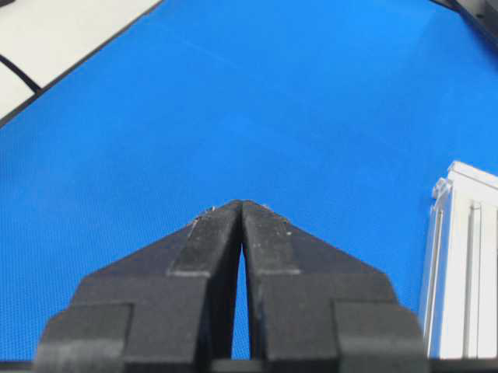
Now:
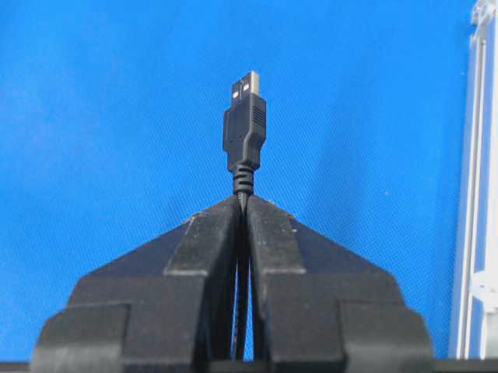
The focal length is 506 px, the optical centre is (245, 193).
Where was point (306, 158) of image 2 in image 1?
hidden
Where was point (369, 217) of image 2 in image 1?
hidden
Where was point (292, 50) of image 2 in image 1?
[289, 185]
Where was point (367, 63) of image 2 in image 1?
[348, 208]
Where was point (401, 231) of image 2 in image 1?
hidden
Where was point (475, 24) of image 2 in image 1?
[434, 198]
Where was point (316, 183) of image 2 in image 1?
hidden
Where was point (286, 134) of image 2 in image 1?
hidden
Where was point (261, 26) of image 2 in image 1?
[266, 163]
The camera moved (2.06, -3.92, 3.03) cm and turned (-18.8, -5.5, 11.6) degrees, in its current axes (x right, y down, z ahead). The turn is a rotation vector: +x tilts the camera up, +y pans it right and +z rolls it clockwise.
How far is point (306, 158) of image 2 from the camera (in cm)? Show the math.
In image 1: hidden, so can't triangulate
Depth by eye ~ 23.9 cm
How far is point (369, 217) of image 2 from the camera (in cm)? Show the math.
In image 1: hidden, so can't triangulate
Depth by eye ~ 22.8 cm
